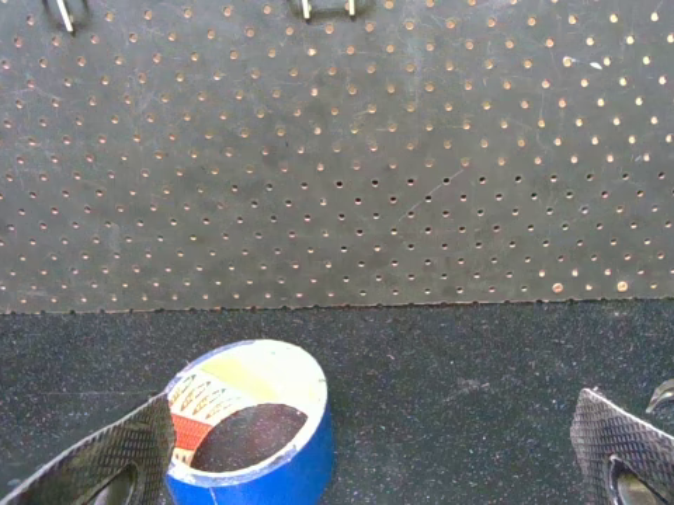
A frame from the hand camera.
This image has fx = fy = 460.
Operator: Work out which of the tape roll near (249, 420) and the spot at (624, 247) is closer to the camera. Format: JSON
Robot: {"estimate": "tape roll near (249, 420)"}
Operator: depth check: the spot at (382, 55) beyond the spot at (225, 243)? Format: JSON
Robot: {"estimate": false}
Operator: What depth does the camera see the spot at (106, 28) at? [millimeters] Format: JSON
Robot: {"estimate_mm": 312}
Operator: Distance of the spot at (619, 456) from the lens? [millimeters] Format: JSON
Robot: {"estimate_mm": 77}
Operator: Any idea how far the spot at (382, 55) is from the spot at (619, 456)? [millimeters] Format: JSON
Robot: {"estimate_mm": 277}
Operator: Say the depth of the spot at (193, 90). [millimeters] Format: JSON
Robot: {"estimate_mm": 322}
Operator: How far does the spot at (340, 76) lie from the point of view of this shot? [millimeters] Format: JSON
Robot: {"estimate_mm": 307}
